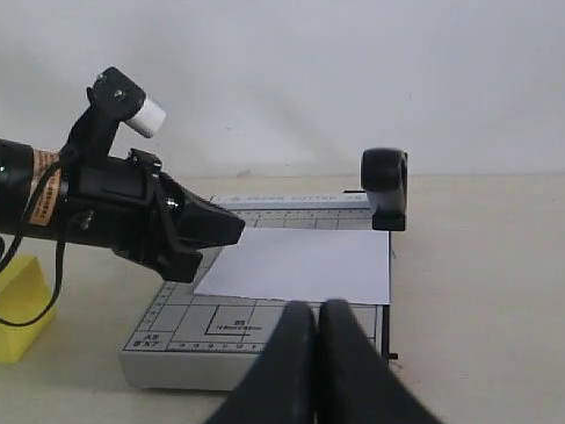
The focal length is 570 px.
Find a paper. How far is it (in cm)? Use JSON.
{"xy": [275, 264], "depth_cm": 46.7}
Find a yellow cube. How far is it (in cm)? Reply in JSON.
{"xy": [20, 293], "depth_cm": 44.4}
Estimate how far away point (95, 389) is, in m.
0.408
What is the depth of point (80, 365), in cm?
43.2
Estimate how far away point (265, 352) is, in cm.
9.3
